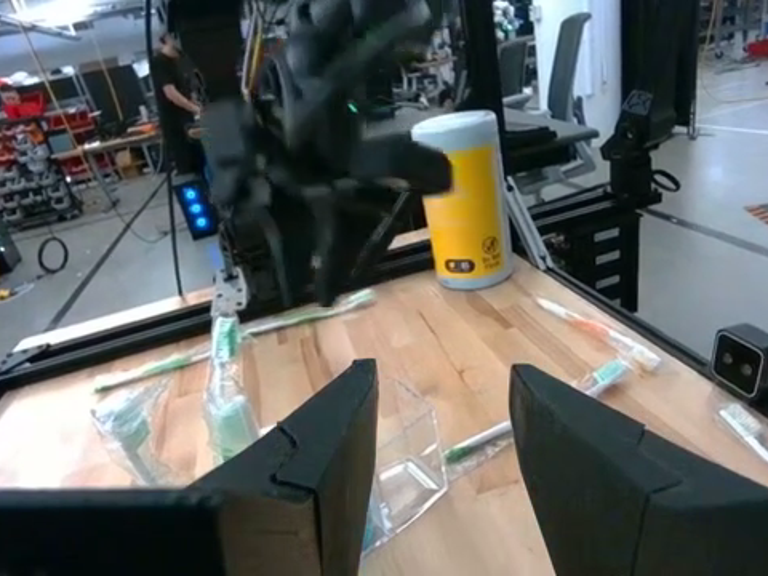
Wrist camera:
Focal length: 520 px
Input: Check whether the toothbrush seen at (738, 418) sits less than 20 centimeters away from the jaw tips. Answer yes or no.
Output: no
